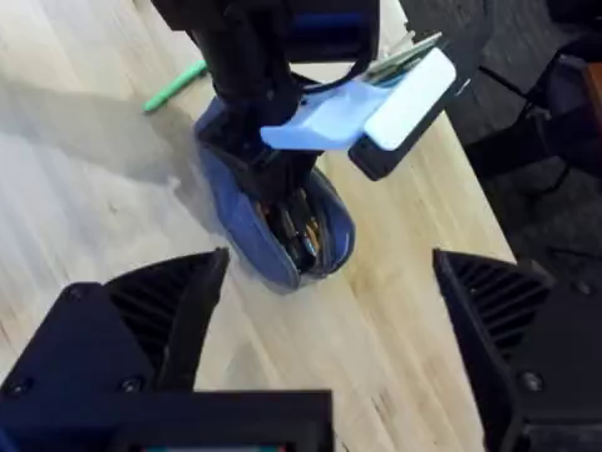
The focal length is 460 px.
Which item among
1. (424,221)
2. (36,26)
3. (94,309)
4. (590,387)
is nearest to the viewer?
(590,387)

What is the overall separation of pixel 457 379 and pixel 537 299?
55.8cm

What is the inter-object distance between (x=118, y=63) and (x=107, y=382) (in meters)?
0.469

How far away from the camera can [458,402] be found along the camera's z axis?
0.631 meters

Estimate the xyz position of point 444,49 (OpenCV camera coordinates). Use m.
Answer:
(0.092, -0.113, 0.289)

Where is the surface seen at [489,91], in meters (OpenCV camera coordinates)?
(0.931, -0.667, 2.207)

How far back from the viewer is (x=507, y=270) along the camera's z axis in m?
0.149

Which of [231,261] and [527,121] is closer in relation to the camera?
[231,261]

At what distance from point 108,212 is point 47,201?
0.054m

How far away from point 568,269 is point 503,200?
533 mm

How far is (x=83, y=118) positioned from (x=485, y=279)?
44.9 cm

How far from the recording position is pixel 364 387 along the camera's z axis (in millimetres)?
566

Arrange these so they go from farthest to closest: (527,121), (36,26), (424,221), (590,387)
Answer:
1. (527,121)
2. (424,221)
3. (36,26)
4. (590,387)

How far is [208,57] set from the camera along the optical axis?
31.6cm

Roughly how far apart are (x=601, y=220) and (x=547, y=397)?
9.331ft

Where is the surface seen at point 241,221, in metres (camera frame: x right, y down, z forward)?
(-0.064, -0.005, 0.498)

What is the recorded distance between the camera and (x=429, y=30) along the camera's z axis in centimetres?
209.6

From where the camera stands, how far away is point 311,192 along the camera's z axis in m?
0.507

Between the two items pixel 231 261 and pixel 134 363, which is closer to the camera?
pixel 134 363

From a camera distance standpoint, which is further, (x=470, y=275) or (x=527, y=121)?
(x=527, y=121)

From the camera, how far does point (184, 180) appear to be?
0.511 meters

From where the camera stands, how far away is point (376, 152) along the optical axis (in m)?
0.267

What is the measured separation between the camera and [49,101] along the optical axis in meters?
0.464
